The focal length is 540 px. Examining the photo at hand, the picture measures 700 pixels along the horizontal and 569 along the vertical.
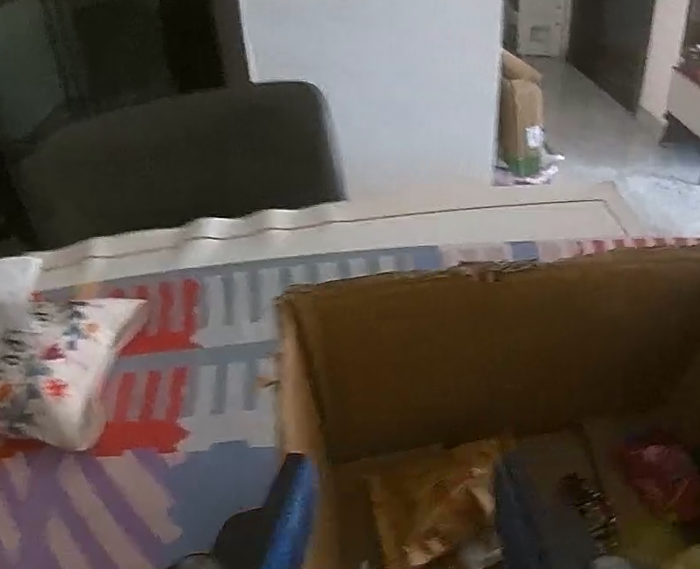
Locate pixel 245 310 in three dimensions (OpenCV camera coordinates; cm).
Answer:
(-8.5, 2.0, 43.5)

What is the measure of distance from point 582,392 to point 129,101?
1.356 metres

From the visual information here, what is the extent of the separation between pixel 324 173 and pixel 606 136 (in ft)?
6.810

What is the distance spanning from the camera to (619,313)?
0.777ft

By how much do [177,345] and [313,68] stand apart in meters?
0.946

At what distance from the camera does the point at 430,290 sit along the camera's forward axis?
220 millimetres

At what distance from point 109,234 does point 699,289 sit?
1.882 ft

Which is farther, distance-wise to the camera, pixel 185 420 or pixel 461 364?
pixel 185 420

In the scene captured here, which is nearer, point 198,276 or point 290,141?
point 198,276

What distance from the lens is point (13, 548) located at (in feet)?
0.934

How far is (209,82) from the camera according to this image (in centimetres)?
126.4

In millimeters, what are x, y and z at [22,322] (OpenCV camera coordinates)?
(-241, 22, 344)

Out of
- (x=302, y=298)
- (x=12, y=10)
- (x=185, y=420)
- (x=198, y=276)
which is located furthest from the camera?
(x=12, y=10)

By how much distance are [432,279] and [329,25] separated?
1076mm

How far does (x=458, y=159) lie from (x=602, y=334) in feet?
3.930

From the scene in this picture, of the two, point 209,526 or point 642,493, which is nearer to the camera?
point 642,493

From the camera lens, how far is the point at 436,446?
0.989 feet

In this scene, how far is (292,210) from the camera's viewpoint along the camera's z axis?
58.2 centimetres

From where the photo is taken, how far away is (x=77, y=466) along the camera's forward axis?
13.13 inches

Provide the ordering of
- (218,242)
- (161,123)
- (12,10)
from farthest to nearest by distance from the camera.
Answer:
(12,10) → (161,123) → (218,242)

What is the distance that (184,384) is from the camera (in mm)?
384

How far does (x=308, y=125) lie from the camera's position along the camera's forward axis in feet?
1.843

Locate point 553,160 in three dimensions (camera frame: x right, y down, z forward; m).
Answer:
(0.597, -0.379, 1.499)
